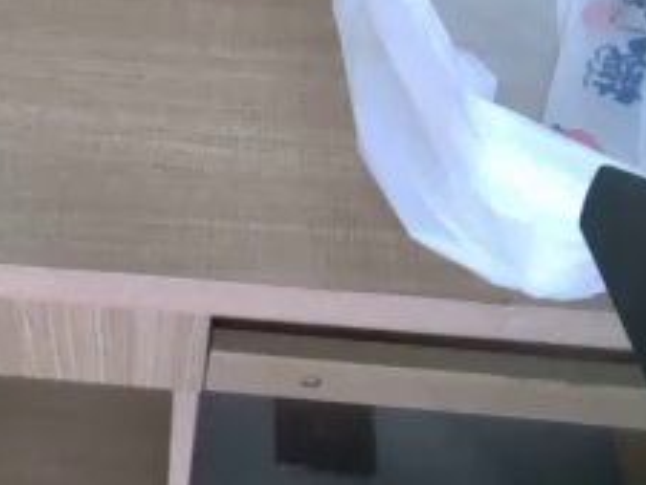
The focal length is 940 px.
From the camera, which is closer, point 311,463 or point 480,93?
point 480,93

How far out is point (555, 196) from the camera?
13.87 inches

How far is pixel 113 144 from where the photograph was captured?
1.408 feet

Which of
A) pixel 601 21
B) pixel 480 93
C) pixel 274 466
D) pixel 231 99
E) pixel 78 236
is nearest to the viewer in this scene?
pixel 480 93

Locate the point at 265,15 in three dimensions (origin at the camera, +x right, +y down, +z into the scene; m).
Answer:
(-0.030, -0.115, 0.491)

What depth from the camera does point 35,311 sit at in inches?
17.59

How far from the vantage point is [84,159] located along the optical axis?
0.422 meters

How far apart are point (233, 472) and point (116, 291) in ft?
2.403

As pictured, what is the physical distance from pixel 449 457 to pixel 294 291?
793 mm

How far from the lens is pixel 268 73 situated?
47.0cm

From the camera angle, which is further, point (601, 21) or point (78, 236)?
point (601, 21)

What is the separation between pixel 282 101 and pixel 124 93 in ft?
0.246

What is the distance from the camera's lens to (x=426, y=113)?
0.360 m

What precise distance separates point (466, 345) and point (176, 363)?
14.9cm

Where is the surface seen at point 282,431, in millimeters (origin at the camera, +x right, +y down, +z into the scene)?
(-49, 221, 1129)

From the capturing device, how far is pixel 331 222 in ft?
1.400

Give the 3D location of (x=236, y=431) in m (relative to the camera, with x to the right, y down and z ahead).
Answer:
(-0.101, 0.221, 1.118)

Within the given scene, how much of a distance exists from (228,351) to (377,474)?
67.3 centimetres

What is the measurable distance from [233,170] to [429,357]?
151 millimetres

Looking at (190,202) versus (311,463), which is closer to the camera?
(190,202)

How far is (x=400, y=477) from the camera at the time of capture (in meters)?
1.127

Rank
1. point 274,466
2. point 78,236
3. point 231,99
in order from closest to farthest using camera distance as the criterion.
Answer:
point 78,236 → point 231,99 → point 274,466

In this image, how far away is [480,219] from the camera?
0.368 meters
